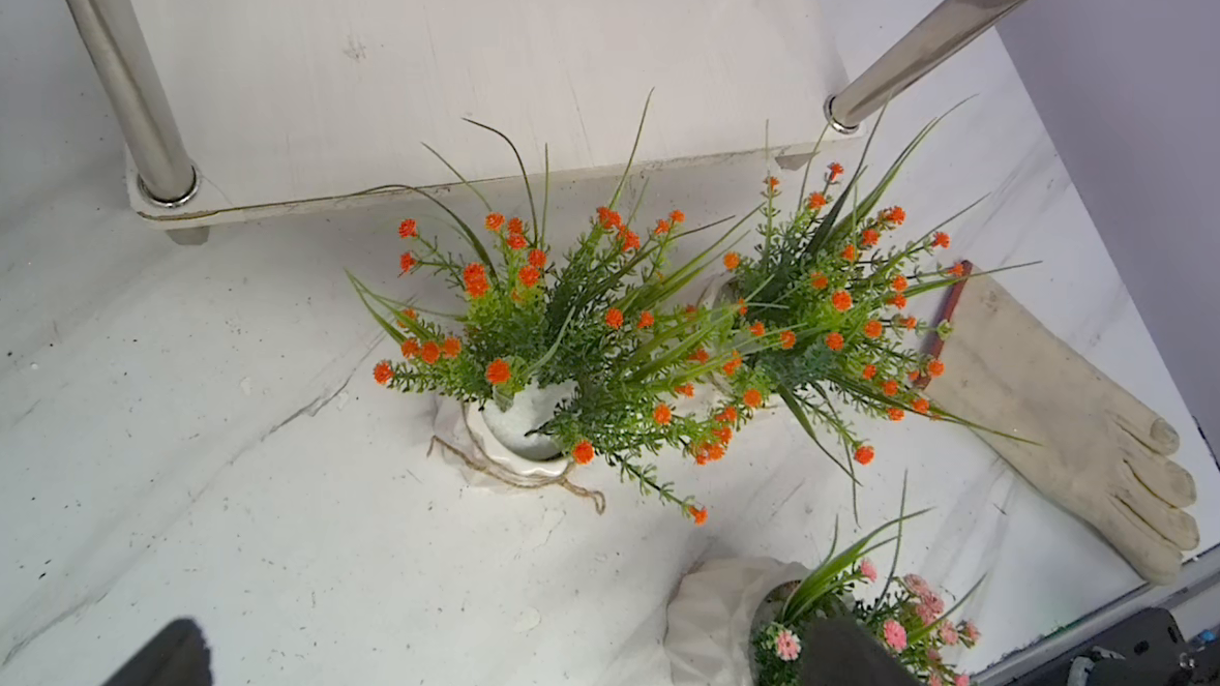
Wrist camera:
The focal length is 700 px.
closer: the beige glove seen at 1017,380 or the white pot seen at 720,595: white pot
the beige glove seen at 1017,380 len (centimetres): 23.9
